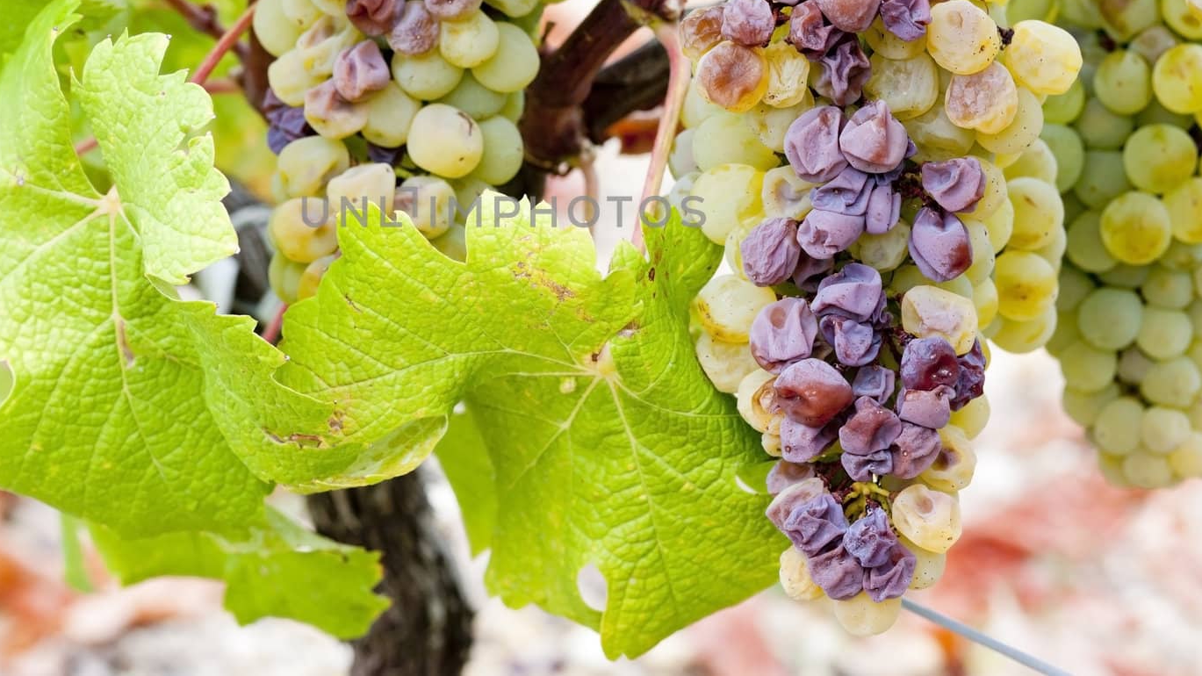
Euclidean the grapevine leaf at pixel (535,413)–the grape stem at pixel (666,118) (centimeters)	7.4
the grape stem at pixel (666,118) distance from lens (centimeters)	43.5
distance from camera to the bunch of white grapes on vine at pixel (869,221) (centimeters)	38.1
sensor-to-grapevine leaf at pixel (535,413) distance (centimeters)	44.0
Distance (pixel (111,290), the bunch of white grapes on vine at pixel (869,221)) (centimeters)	17.3
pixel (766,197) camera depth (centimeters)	39.8
